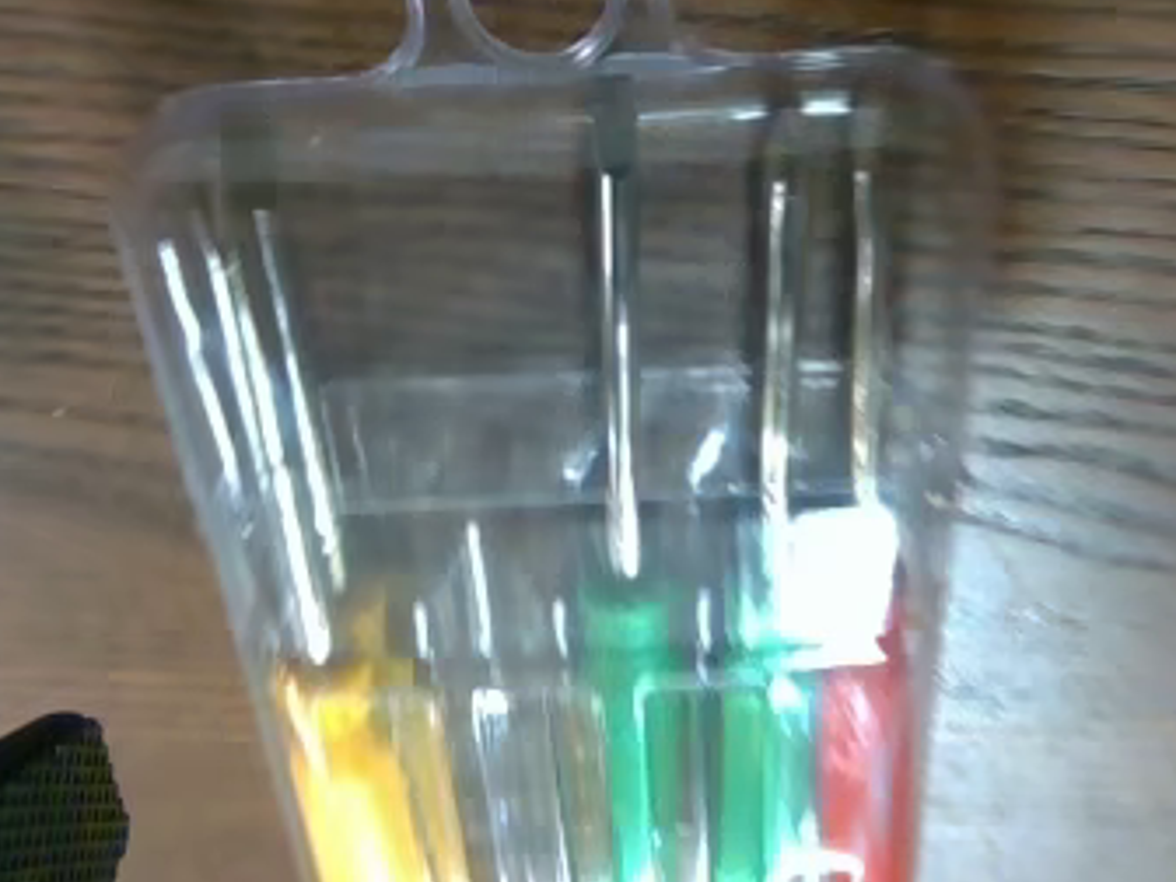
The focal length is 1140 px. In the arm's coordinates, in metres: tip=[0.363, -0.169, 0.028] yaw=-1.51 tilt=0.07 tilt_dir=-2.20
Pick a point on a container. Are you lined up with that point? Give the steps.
Container: at (554, 292)
Spot straight below the gripper: (642, 536)
Error right in the image ≈ -0.008 m
Error up in the image ≈ 0.028 m
Image right, in the arm's axes = (cos(yaw), sin(yaw)) = (cos(-1.51), sin(-1.51)) = (0.061, -0.998)
Image up, in the arm's axes = (-sin(yaw), cos(yaw)) = (0.998, 0.061)
Move = error right × image right + error up × image up = -0.008 × (0.061, -0.998) + 0.028 × (0.998, 0.061) = (0.027, 0.010) m
Target = tip + move = (0.363, -0.169) + (0.027, 0.010) = (0.390, -0.159) m
Distance to move = √(0.027² + 0.010²) = 0.029 m
Lined up (within 0.02 m)? 0.029 ≥ 0.02, so no
